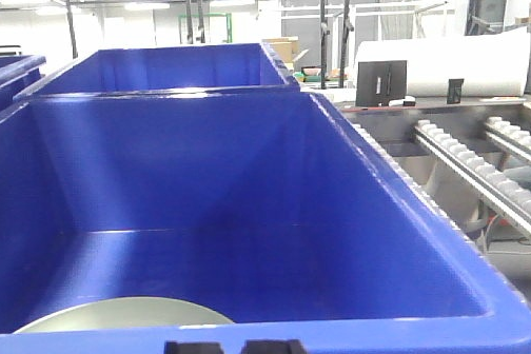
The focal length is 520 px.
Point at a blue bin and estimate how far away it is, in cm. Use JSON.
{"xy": [227, 67], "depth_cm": 107.4}
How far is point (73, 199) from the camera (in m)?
0.636
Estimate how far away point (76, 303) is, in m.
0.509
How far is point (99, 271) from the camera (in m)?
0.566
